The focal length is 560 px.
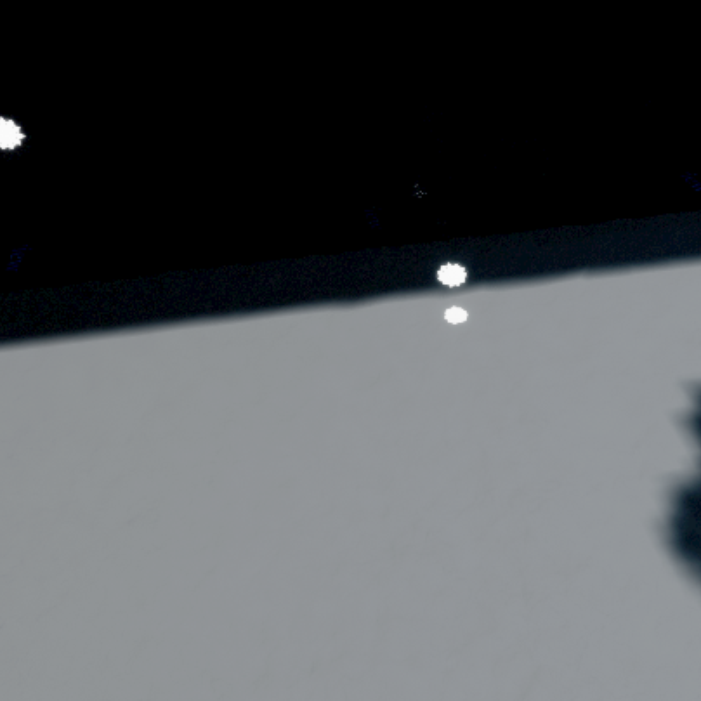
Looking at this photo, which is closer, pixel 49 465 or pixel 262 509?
pixel 262 509

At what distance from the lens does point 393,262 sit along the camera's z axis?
3890 mm

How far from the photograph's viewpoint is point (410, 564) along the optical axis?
242 centimetres

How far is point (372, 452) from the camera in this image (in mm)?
2841

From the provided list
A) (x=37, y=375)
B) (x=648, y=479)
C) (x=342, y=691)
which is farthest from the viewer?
(x=37, y=375)

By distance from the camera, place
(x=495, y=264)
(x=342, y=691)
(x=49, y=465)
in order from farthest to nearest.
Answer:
(x=495, y=264) → (x=49, y=465) → (x=342, y=691)

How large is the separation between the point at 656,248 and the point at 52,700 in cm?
426

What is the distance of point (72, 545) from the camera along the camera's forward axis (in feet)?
8.54

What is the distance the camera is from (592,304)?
349 cm

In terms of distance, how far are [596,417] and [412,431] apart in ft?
3.26

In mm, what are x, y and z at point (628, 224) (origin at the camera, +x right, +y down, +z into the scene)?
(2050, -911, 4030)

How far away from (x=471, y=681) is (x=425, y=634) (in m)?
0.24

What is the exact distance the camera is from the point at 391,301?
361 cm

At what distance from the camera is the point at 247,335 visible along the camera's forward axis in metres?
3.50

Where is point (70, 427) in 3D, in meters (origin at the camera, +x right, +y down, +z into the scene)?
(-1.51, 0.43, 3.08)

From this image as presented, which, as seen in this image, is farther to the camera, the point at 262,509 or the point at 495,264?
the point at 495,264

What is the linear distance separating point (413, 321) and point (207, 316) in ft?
4.31

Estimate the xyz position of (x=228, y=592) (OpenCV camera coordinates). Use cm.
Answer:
(-53, 106, 239)

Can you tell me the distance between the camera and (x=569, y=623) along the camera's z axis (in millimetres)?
2203

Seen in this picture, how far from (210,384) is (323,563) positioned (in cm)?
127

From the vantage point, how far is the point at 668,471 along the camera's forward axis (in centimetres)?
264

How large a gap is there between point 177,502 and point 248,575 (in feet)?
1.79

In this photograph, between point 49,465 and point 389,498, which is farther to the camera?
point 49,465
